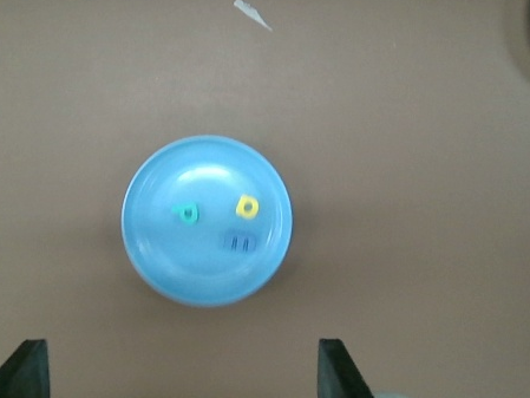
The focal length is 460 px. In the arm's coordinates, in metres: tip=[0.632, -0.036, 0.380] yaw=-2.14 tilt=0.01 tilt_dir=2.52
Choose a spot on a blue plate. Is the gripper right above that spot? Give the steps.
Blue plate: pixel (205, 213)
Going straight down, the gripper lands at: (205, 196)
Gap right in the picture ≈ 0.000 m
Gap up in the picture ≈ -0.020 m
Picture right, in the arm's axes = (cos(yaw), sin(yaw)) = (cos(-2.14), sin(-2.14)) = (-0.539, -0.842)
Picture up, in the arm's axes = (-sin(yaw), cos(yaw)) = (0.842, -0.539)
Move = gap right · picture right + gap up · picture up = 0.000 · (-0.539, -0.842) + (-0.020) · (0.842, -0.539) = (-0.017, 0.011) m
Target = tip + move = (0.632, -0.036) + (-0.017, 0.011) = (0.615, -0.025) m
Distance to move = √((-0.017)² + 0.011²) = 0.02025 m
Lined up (within 0.02 m)? 0.02025 ≥ 0.02, so no
